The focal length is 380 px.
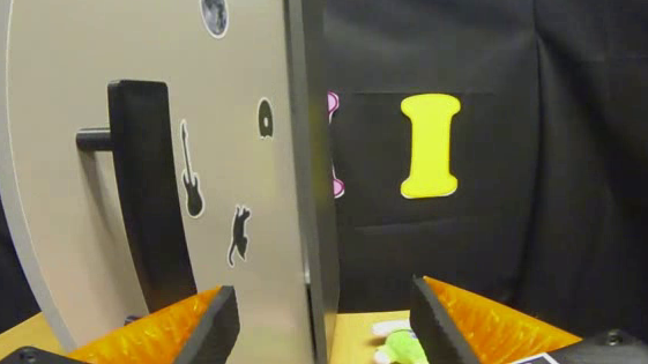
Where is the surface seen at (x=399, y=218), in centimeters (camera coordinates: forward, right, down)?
(107.1, 21.4, 12.5)

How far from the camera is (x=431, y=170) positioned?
3.428 ft

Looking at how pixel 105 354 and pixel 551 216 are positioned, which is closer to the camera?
pixel 105 354

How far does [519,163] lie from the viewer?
104.7 centimetres

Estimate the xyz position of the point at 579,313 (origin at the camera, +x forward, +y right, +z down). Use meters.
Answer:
(0.880, 0.751, 0.486)

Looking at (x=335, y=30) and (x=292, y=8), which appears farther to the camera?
(x=335, y=30)

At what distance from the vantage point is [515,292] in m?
1.14

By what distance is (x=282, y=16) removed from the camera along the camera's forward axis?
0.41 m

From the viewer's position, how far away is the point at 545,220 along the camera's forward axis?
102.1cm

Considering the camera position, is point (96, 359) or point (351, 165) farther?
point (351, 165)

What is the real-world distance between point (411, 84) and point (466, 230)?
52.2 cm

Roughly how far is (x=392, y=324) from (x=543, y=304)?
2.132 feet

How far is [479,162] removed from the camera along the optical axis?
1.04 m

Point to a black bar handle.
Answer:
(147, 195)

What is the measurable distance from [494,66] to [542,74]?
0.17 m

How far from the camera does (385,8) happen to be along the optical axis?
3.105 ft

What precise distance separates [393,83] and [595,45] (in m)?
0.60

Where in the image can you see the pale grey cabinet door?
[111,45]

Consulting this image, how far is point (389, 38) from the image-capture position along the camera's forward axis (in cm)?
96.6
